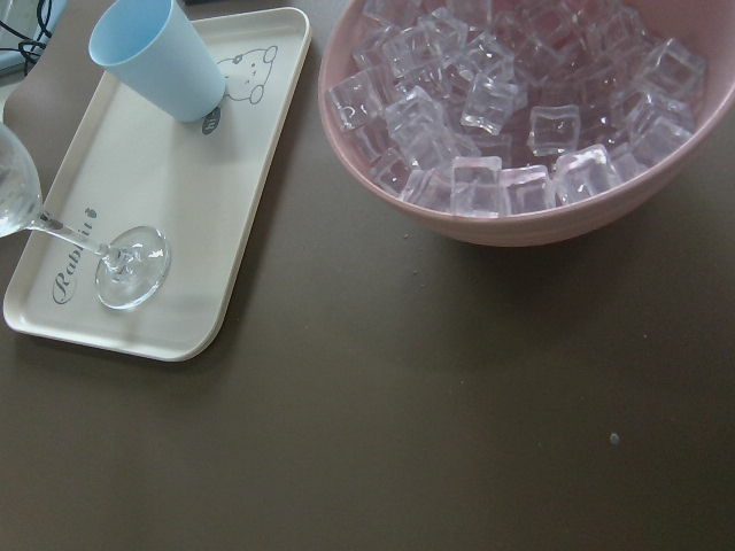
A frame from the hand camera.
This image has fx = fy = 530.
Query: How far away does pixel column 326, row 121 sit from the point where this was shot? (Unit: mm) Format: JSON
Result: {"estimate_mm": 269}
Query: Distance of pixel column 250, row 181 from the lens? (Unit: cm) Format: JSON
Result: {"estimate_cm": 40.4}
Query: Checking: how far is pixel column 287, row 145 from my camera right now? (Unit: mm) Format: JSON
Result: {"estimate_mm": 404}
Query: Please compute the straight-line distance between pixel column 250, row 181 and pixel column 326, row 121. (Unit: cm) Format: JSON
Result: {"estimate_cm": 15.1}
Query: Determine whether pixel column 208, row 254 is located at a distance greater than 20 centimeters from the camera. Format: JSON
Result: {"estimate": true}
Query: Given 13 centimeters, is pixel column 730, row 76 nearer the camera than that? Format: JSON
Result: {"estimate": false}
